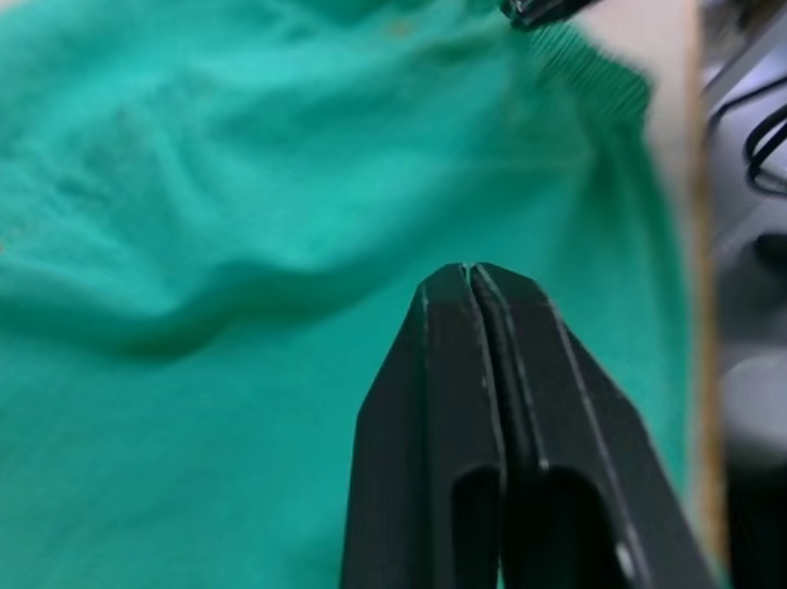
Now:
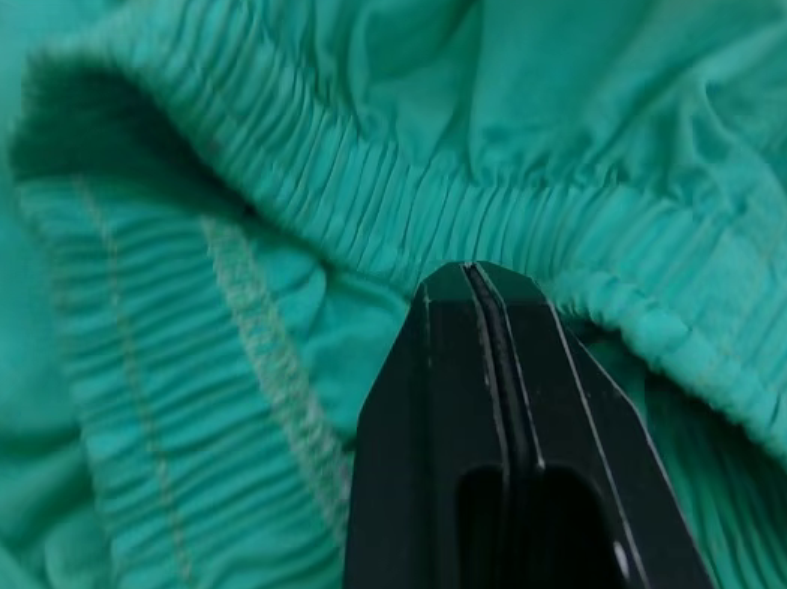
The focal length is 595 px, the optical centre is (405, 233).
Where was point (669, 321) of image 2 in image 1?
out of view
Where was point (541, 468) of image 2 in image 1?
on the gripper
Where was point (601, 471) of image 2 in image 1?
on the gripper
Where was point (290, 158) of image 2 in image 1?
out of view
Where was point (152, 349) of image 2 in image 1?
out of view
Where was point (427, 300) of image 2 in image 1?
on the gripper
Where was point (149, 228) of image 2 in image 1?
out of view
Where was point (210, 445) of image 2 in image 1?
out of view
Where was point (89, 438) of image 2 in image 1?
out of view
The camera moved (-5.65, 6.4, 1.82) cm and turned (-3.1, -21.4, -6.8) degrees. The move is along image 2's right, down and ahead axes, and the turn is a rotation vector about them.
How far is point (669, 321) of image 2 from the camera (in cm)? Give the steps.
Match in image 1: out of view, so can't triangulate
Estimated depth ≈ 7.9 cm
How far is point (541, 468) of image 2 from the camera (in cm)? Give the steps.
Match in image 1: it moves with the camera, so can't triangulate
Estimated depth ≈ 5.7 cm
